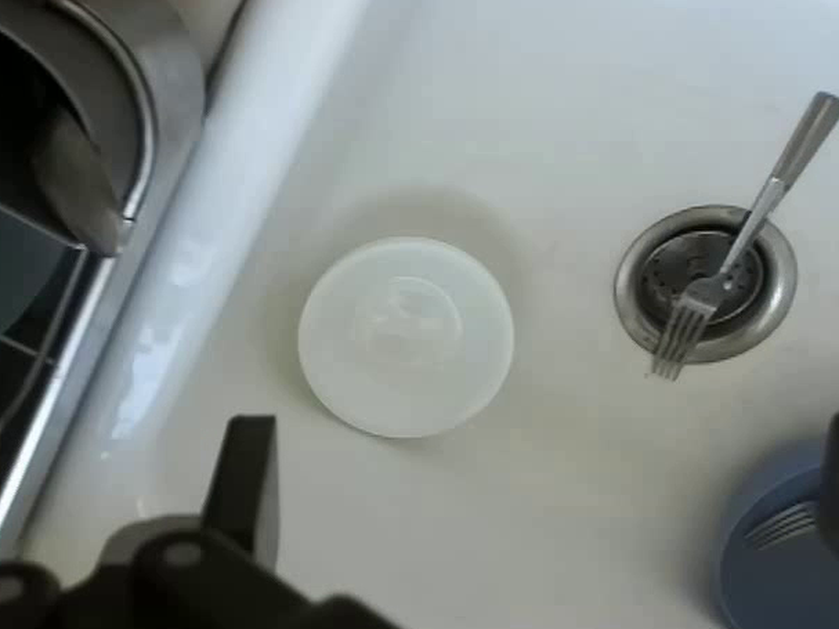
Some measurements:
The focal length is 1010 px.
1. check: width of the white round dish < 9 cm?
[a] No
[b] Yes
[a]
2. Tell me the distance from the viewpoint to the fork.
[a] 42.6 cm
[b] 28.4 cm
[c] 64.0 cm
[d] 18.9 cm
[c]
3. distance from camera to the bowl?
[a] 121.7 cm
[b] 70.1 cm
[b]
